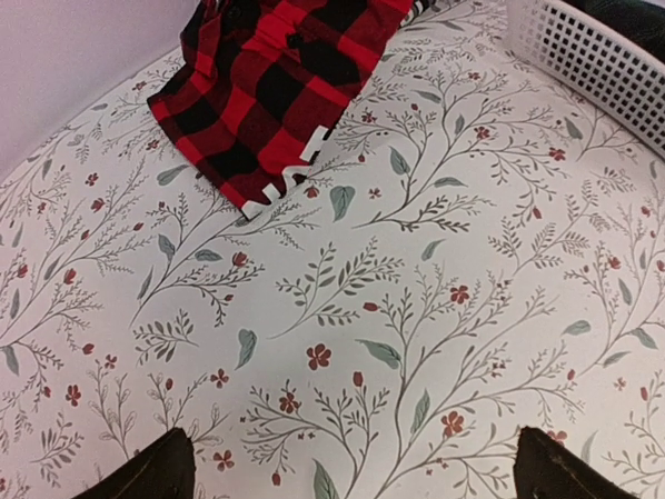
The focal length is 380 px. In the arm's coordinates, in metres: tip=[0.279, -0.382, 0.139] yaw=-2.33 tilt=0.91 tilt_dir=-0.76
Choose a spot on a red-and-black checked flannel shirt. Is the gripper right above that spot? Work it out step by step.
Red-and-black checked flannel shirt: at (270, 77)
Going straight down, the gripper lands at: (355, 445)
Gap right in the image: about -0.063 m
Gap up in the image: about 0.250 m
Image right, in the arm's axes = (cos(yaw), sin(yaw)) = (cos(-2.33), sin(-2.33)) = (-0.688, -0.725)
Image up, in the arm's axes = (-sin(yaw), cos(yaw)) = (0.725, -0.688)
Move = gap right * image right + gap up * image up = -0.063 * (-0.688, -0.725) + 0.250 * (0.725, -0.688) = (0.225, -0.126) m
New position = tip + move = (0.279, -0.382) + (0.225, -0.126) = (0.504, -0.508) m
Length of the move = sqrt(0.225^2 + (-0.126)^2) = 0.258 m
Lined up (within 0.02 m)? 0.258 >= 0.02, so no
